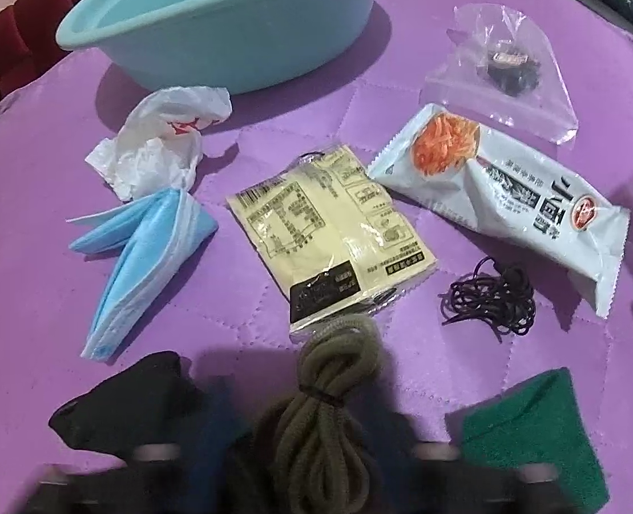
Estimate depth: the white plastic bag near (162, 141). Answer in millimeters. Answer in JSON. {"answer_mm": 165}
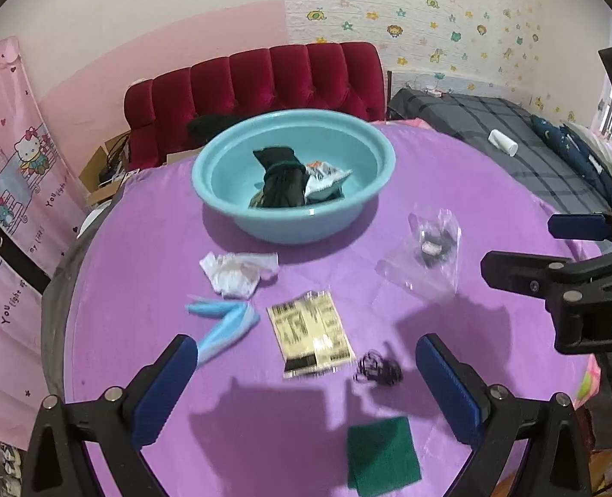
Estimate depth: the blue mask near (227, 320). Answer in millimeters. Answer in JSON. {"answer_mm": 246}
